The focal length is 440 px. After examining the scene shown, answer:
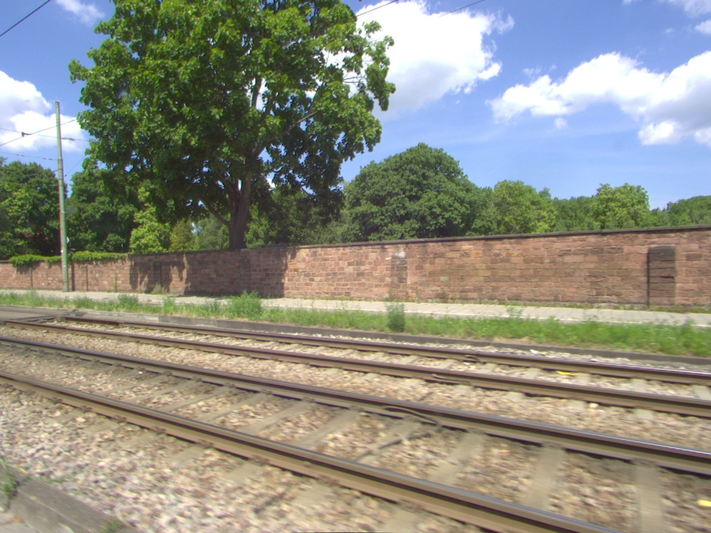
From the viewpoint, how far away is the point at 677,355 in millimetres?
6578

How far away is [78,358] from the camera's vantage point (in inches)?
295

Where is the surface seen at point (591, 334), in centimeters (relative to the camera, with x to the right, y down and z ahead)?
(396, 110, 746)

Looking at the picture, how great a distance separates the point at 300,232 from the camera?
75315mm

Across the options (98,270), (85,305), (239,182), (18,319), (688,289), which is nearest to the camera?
(688,289)

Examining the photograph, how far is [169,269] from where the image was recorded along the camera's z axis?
70.4ft

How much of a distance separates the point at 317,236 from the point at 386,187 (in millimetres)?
23615

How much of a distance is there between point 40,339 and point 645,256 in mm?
15004

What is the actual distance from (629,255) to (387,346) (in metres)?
7.97

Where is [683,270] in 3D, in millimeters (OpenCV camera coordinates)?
(8252, 90, 11276)

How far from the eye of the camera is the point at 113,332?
35.9 ft

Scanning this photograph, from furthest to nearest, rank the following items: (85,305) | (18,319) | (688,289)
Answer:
(85,305), (18,319), (688,289)

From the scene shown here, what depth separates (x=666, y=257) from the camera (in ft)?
37.3

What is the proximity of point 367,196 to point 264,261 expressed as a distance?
132 ft

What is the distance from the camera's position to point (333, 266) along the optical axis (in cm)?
1657

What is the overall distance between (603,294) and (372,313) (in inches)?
249

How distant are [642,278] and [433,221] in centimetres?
4220

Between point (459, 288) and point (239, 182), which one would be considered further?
point (239, 182)

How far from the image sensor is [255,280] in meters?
18.5

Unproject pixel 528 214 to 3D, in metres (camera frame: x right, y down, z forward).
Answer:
(27.26, -7.91, 70.07)

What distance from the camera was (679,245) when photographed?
1134 cm

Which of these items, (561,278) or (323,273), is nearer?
(561,278)

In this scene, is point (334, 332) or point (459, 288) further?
point (459, 288)
